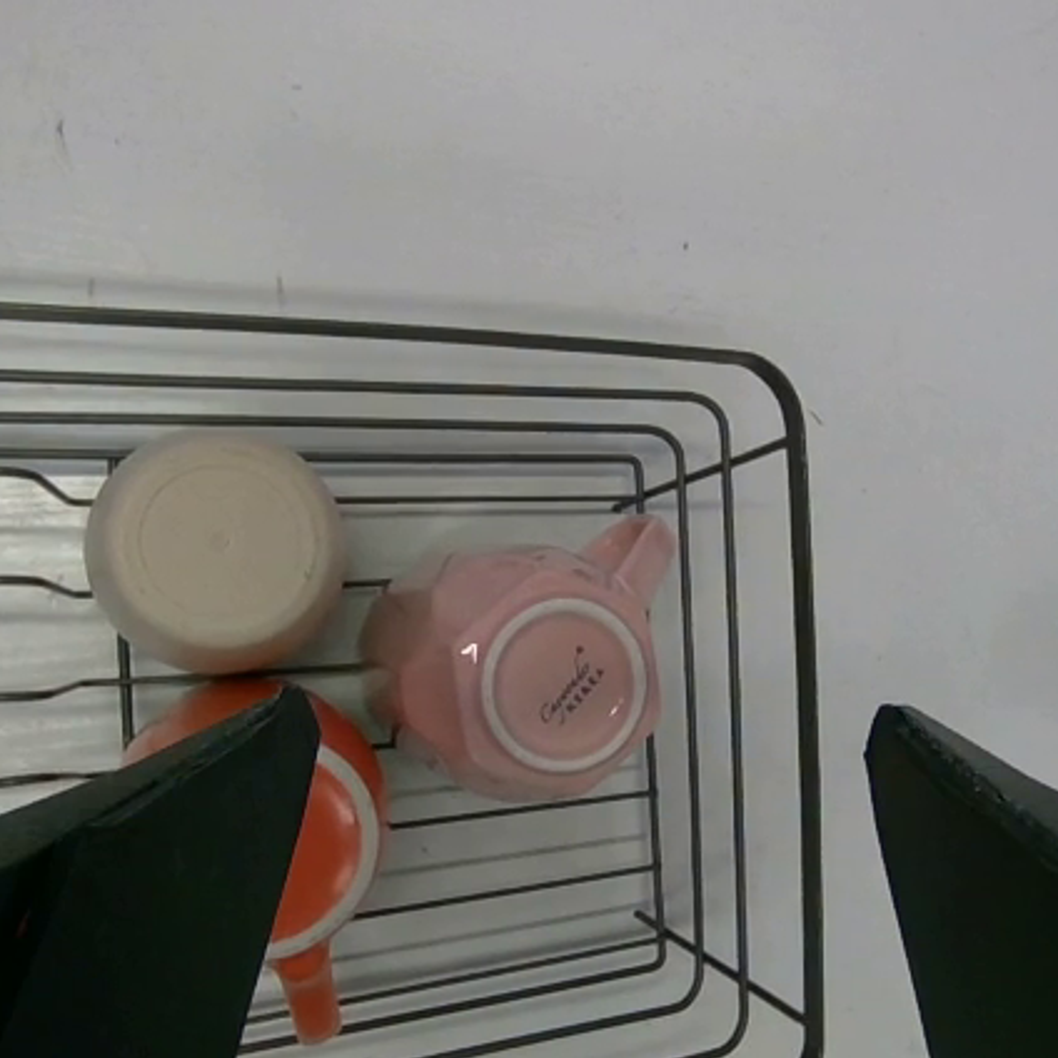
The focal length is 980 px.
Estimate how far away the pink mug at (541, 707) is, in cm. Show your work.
True size ~ 7.1 cm
Endpoints: (508, 550), (560, 797)
Apparent size = sqrt((560 - 508)**2 + (797 - 550)**2) = 252 px
Depth = focal length * true size / apparent size = 980 * 7.1 / 252 = 27.6 cm
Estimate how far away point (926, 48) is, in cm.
48.3
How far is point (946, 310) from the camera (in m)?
0.48
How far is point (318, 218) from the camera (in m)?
0.37
